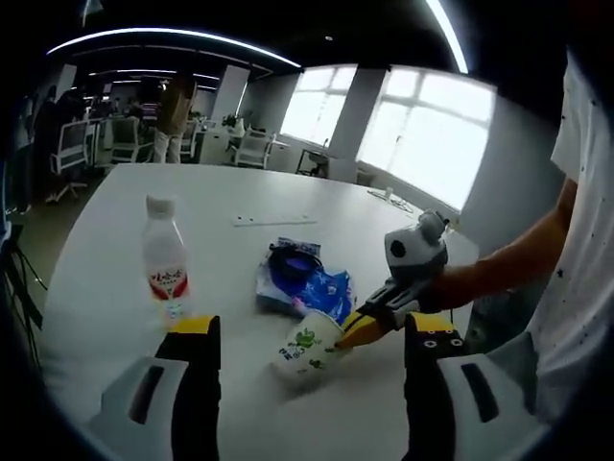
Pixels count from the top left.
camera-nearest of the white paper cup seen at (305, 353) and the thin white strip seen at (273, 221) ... the white paper cup
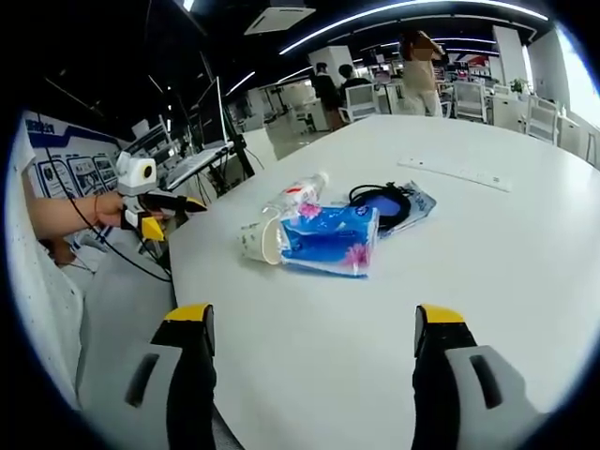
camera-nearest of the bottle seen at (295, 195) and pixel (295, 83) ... the bottle seen at (295, 195)
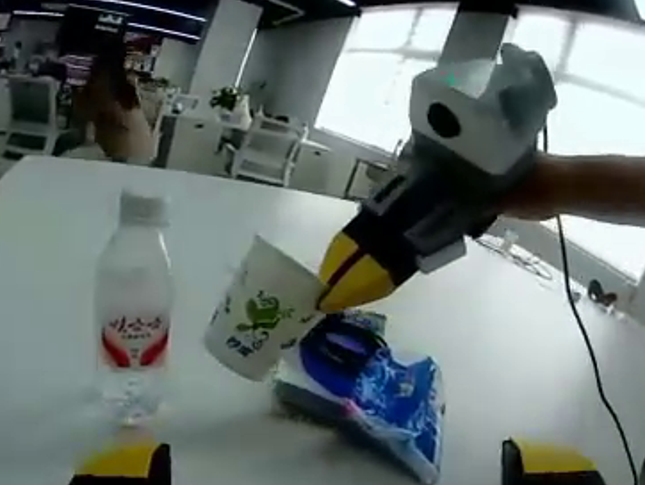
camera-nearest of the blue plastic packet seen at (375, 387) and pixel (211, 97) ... the blue plastic packet seen at (375, 387)
